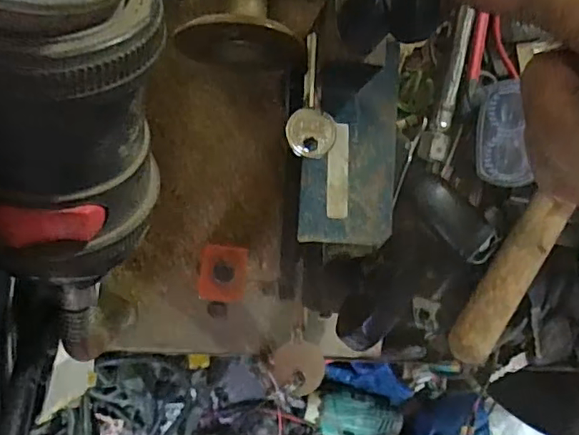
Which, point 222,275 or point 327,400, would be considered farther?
point 327,400

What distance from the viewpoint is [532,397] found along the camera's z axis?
479mm

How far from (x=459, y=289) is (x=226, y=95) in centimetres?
19.1

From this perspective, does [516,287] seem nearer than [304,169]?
No

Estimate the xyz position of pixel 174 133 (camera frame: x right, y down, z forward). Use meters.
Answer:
(-0.061, -0.044, 0.299)

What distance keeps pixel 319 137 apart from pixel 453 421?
0.702 meters

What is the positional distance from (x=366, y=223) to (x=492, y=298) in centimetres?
10.0

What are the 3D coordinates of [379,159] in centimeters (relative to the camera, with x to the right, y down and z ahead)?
(4.3, -2.8, 27.5)

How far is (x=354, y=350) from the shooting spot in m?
0.322

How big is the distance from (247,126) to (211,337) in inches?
4.60

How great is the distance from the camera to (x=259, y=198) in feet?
0.996

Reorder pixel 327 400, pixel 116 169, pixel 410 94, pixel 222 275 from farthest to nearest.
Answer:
pixel 327 400 > pixel 410 94 > pixel 222 275 > pixel 116 169

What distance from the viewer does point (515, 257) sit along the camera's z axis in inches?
12.86

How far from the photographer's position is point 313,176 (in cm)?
27.1

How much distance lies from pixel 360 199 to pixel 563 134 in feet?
0.401

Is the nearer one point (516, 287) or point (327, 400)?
point (516, 287)

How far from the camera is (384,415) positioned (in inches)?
32.13

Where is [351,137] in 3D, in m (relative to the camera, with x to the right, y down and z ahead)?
(0.030, -0.039, 0.275)

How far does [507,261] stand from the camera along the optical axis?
328 mm

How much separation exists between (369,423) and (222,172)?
0.613 meters

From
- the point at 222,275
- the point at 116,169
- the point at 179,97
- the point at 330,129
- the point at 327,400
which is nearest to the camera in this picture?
the point at 116,169

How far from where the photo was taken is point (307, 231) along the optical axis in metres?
0.269

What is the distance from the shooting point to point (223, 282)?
22.3cm
